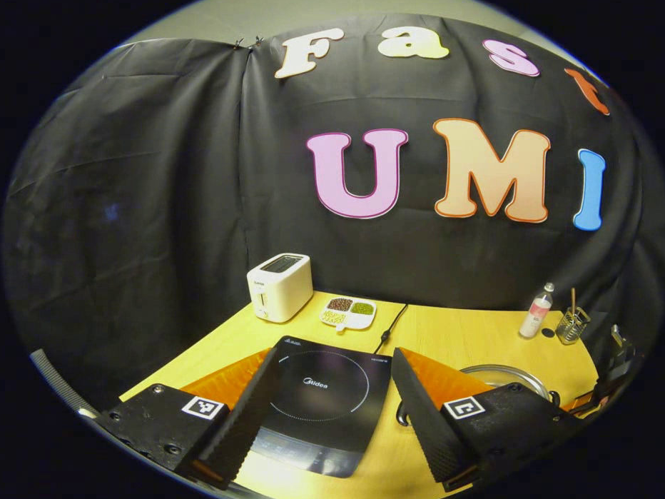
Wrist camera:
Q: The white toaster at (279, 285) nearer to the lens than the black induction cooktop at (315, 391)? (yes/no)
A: No
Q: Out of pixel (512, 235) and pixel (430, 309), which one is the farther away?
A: Pixel (430, 309)
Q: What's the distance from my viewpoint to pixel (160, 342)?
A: 55.6cm
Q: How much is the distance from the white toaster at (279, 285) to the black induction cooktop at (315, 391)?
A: 32.3cm
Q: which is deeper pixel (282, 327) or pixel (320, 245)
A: Pixel (320, 245)
